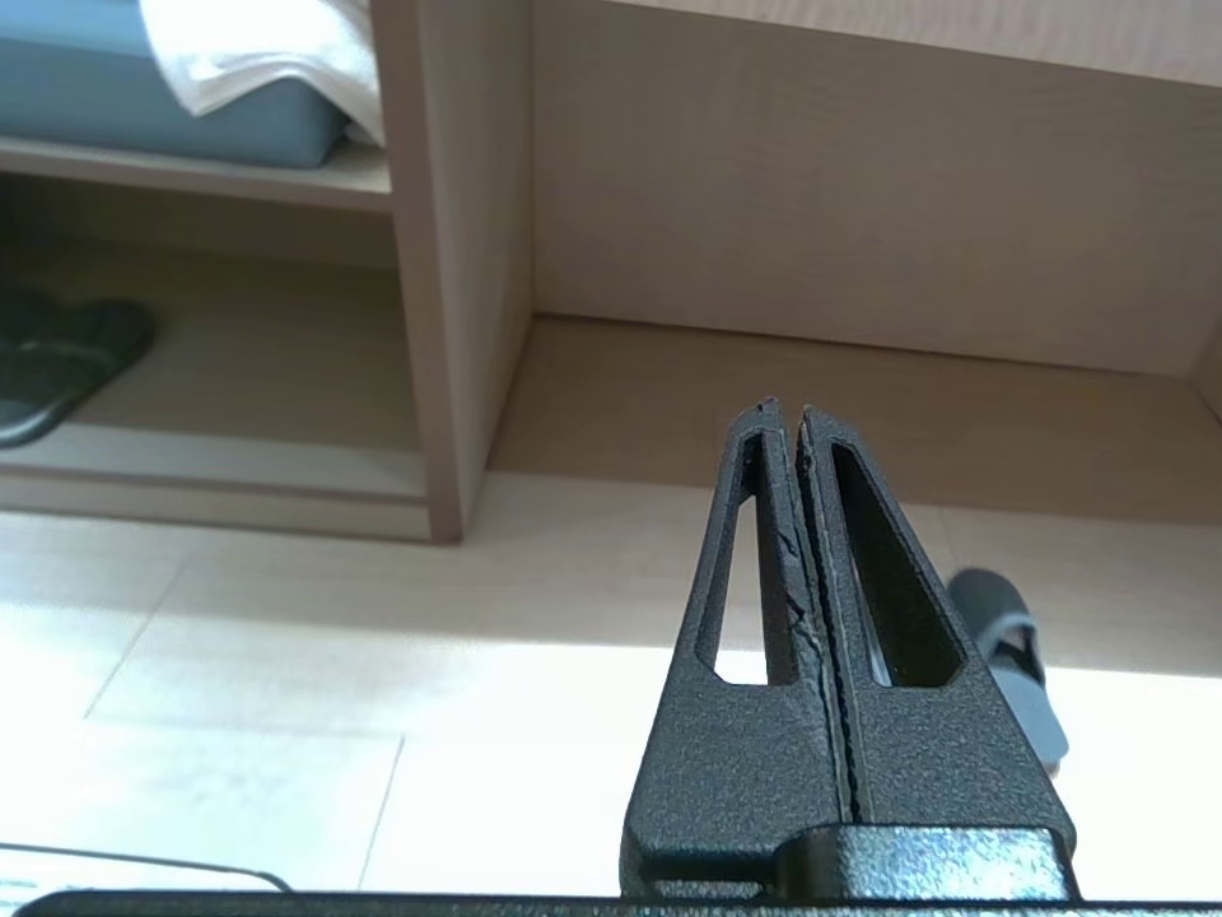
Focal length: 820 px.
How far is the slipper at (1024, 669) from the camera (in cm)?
92.5
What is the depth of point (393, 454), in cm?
96.3
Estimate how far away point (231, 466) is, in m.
0.91
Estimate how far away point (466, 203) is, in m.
0.81
